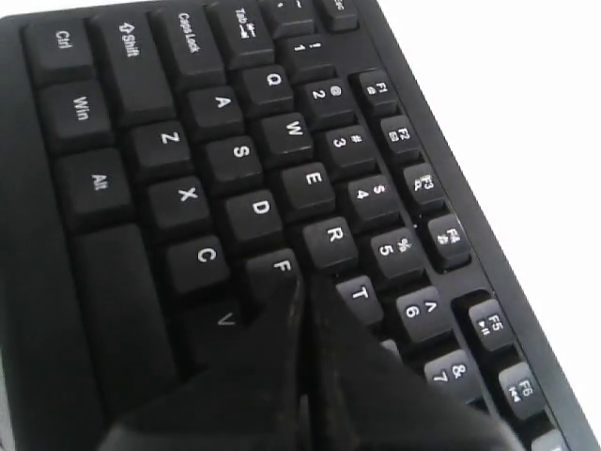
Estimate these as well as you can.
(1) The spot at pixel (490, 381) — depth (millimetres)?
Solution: 135 millimetres.
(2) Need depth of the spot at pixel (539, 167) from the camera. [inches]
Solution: 8.0 inches.
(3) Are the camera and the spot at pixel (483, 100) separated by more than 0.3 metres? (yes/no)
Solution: No.
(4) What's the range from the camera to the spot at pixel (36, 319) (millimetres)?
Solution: 116 millimetres.
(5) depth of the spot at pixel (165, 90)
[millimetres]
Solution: 144 millimetres.
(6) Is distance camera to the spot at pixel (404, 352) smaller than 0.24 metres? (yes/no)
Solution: Yes.
